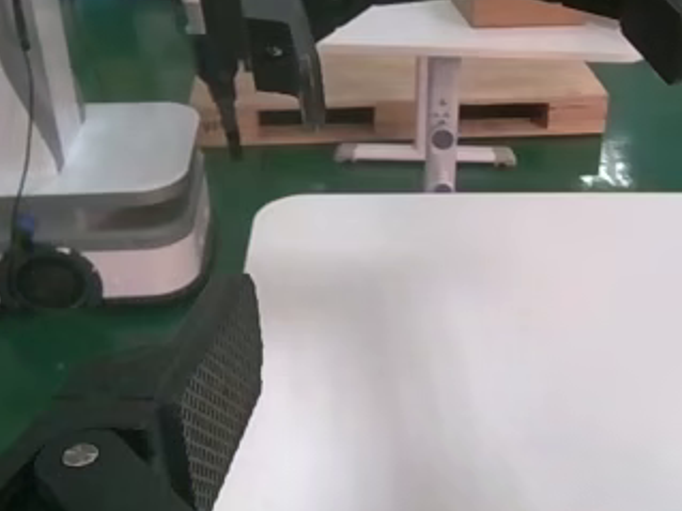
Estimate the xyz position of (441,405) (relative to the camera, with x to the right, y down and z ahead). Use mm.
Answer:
(75, 110, 687)

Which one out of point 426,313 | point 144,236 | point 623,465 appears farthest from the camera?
point 144,236

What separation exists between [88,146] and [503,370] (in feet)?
5.041

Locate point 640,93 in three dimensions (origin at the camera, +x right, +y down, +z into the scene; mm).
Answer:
(964, -527, 2900)

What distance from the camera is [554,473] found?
2.027 ft

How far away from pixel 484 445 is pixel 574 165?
6.601 feet

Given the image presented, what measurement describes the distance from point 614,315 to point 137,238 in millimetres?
1399

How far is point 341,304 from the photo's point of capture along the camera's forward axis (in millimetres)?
806

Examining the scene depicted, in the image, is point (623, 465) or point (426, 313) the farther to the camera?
point (426, 313)

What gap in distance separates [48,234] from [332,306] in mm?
1300

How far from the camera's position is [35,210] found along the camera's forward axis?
1.940 m

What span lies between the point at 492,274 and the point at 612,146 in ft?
6.417

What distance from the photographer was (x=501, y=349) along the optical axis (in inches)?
28.72

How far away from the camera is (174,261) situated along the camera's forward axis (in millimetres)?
2033

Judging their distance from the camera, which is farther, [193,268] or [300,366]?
[193,268]

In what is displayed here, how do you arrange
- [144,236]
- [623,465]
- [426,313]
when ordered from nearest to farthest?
[623,465], [426,313], [144,236]

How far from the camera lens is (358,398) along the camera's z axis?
70.6 centimetres

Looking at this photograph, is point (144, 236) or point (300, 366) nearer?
point (300, 366)

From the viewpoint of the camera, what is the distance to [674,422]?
0.639 metres

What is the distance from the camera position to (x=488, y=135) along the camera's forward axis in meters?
2.663

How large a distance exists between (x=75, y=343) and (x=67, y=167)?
0.355 metres

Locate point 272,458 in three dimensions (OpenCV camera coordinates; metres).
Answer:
(-0.046, 0.143, 0.674)

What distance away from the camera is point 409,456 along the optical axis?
65.2cm
